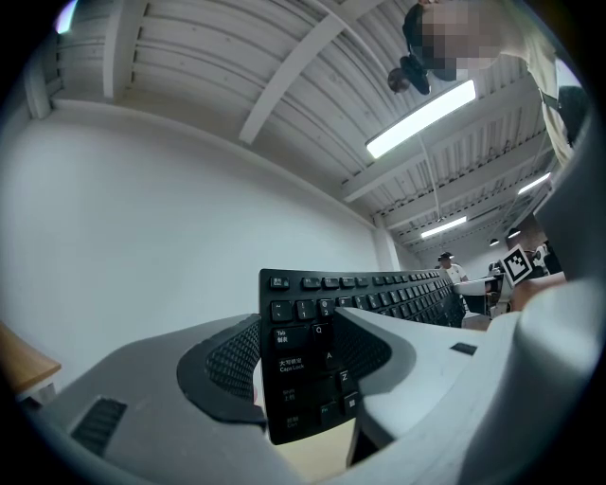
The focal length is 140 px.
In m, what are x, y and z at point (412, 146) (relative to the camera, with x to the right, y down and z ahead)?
(1.474, -1.243, 1.396)

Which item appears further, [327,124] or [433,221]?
[433,221]

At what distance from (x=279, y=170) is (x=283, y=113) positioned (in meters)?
0.644

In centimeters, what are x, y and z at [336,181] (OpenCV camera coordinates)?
(60.4, -99.2, 226.1)

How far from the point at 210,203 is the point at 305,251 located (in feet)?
3.273

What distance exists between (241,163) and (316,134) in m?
0.962

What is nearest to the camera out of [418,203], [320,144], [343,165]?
[320,144]

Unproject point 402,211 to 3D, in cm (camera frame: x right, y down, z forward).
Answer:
(237.5, -66.8, 287.9)

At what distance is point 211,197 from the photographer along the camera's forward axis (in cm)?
101.9

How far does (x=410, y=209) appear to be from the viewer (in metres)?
2.732

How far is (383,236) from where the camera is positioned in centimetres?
291.6

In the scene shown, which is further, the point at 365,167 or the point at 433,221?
the point at 433,221

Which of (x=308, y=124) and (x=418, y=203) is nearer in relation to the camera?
(x=308, y=124)

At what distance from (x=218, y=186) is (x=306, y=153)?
1.256 meters

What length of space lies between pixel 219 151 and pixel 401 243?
18.171 ft

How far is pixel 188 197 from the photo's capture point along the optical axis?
2.944 feet

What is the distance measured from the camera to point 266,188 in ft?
4.670

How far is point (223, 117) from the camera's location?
1.164 m

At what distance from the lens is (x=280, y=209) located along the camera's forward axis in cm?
145.8

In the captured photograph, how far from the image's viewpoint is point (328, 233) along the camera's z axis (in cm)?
186.9

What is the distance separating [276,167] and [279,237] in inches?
31.98

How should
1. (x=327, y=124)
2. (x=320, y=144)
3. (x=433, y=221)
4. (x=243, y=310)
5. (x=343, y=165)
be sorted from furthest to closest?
(x=433, y=221), (x=343, y=165), (x=320, y=144), (x=327, y=124), (x=243, y=310)

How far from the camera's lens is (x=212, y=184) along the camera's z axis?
1051 millimetres
